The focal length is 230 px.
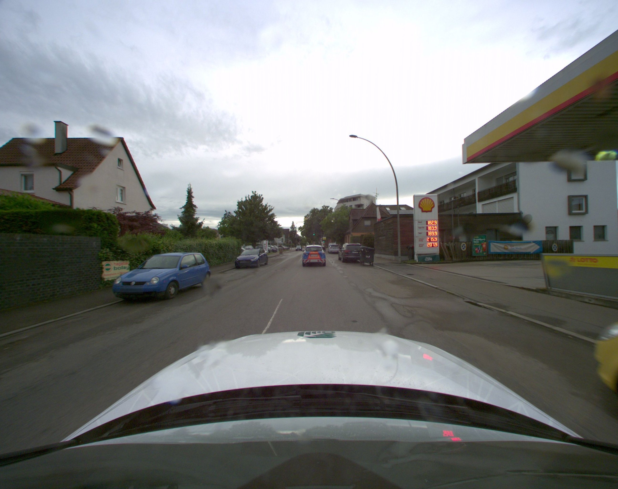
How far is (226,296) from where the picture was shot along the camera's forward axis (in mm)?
7528

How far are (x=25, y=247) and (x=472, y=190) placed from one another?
35.9 metres

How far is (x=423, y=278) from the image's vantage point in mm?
10308

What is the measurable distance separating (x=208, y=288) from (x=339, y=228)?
43284 millimetres

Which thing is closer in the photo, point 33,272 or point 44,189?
point 33,272

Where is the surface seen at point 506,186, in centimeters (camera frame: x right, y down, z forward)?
(1974, -571, 2368)

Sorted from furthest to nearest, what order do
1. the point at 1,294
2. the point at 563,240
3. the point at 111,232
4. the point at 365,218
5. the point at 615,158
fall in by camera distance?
1. the point at 365,218
2. the point at 563,240
3. the point at 615,158
4. the point at 111,232
5. the point at 1,294

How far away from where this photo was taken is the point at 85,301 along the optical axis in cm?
699

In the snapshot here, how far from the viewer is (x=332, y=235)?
52153mm

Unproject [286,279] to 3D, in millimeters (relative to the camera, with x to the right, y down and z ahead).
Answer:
(-1210, 1644, 10471)

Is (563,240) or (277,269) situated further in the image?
(563,240)

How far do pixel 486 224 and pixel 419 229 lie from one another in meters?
7.57

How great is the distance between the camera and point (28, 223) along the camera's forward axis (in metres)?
8.47

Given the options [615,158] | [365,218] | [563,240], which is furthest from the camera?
[365,218]

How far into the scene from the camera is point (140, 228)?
43.2 feet

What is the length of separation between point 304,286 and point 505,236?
20445mm

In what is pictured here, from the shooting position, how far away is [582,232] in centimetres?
1999

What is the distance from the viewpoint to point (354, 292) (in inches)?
294

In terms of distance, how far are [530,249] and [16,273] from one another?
27054 millimetres

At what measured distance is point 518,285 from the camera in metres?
7.90

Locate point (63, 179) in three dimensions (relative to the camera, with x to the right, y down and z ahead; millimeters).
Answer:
(-17173, -4278, 15889)

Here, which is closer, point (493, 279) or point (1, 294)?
point (1, 294)

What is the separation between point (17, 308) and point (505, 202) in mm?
30891
